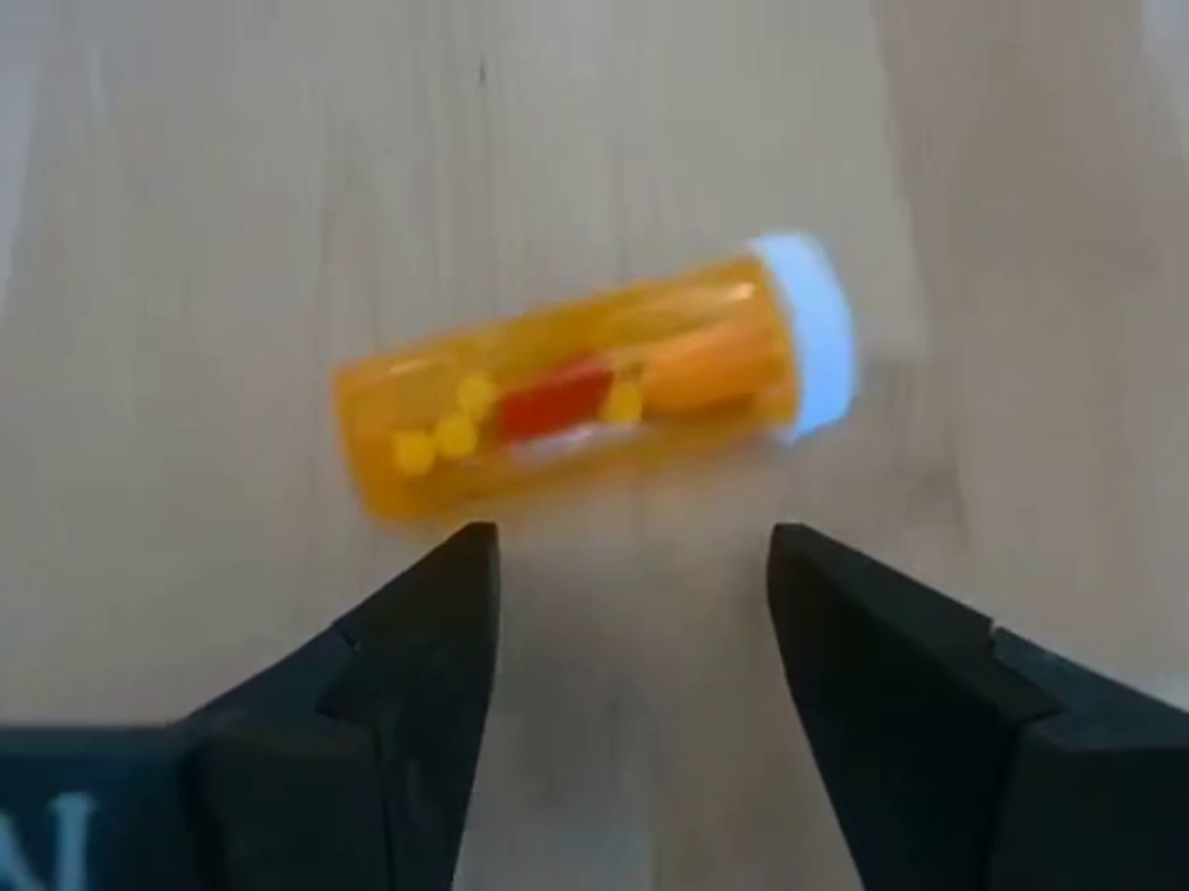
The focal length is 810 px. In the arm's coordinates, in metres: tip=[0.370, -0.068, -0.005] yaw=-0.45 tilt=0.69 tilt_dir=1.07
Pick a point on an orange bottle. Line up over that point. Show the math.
Orange bottle: at (588, 384)
Where the gripper would land: (635, 578)
Error right in the image ≈ -0.007 m
Error up in the image ≈ 0.022 m
Image right, in the arm's axes = (cos(yaw), sin(yaw)) = (cos(-0.45), sin(-0.45)) = (0.900, -0.435)
Image up, in the arm's axes = (-sin(yaw), cos(yaw)) = (0.435, 0.900)
Move = error right · image right + error up · image up = -0.007 · (0.900, -0.435) + 0.022 · (0.435, 0.900) = (0.003, 0.023) m
Goal = tip + move = (0.370, -0.068) + (0.003, 0.023) = (0.373, -0.045) m
Distance to move = √(0.003² + 0.023²) = 0.023 m
Lined up before the move (within 0.02 m)? 0.023 ≥ 0.02, so no
